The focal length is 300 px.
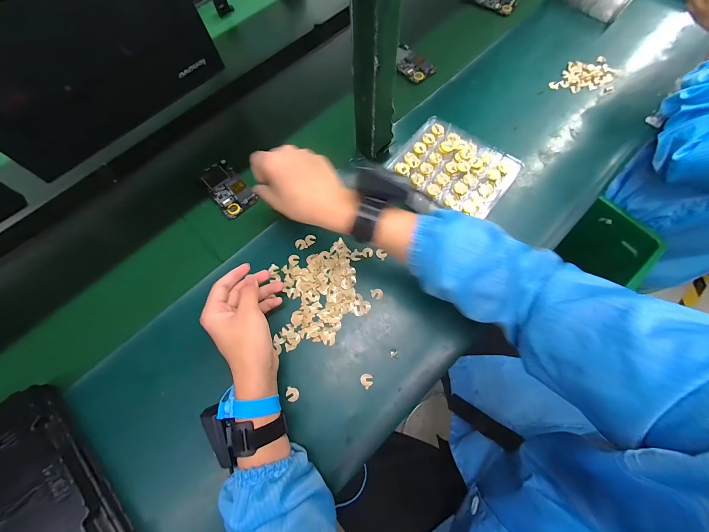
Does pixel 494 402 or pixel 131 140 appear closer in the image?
pixel 494 402

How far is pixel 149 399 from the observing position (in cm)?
41.2

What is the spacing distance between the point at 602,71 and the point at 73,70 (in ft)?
3.058

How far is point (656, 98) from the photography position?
2.004 feet

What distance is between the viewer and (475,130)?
572 millimetres

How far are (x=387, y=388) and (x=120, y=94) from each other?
0.589 metres

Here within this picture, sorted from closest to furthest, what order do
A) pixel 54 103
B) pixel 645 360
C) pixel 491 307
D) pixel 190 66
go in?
pixel 645 360 → pixel 491 307 → pixel 54 103 → pixel 190 66

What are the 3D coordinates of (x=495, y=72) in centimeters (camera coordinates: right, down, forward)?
(28.8, -39.5, 61.7)

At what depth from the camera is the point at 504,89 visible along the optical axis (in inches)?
24.04

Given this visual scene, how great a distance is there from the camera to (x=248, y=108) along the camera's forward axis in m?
0.782

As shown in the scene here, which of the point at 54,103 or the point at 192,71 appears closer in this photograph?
the point at 54,103

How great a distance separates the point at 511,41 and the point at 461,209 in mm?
480

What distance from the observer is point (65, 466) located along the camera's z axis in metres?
0.349

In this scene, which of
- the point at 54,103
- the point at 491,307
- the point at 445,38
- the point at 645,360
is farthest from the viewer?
the point at 445,38

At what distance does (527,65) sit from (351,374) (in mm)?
714

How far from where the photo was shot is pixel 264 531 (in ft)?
0.977

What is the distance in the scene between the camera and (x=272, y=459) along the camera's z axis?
327 mm

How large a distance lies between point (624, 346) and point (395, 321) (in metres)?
0.266

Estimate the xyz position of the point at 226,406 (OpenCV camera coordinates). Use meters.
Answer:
(-0.147, 0.161, 0.346)

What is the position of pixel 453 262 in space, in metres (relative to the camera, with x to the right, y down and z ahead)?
(0.112, -0.004, 0.341)

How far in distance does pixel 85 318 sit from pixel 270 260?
0.281 m

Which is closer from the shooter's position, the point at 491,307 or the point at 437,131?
the point at 491,307

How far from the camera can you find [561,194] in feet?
1.763
